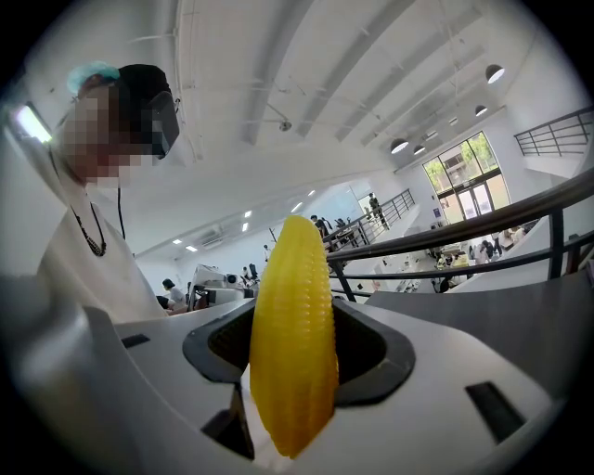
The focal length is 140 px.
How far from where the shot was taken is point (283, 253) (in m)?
0.091

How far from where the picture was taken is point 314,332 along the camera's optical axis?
0.069 m

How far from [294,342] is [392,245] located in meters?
0.774

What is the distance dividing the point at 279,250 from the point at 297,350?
0.061 meters

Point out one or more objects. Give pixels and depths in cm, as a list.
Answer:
- corn cob (291, 343): 6.6 cm

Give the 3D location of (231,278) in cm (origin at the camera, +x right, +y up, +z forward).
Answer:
(-13.3, -8.7, 26.4)

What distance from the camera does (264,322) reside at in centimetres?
7.3

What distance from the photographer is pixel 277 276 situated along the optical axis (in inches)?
3.23

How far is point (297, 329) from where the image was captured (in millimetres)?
68

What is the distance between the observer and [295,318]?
2.76 inches

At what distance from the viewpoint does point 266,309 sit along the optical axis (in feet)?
0.245

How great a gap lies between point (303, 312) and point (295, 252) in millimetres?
36

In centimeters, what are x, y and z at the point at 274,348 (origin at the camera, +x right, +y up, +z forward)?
(-1.3, -6.3, 6.6)

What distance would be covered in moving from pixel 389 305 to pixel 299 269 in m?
0.721

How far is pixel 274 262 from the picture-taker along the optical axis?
0.296 ft
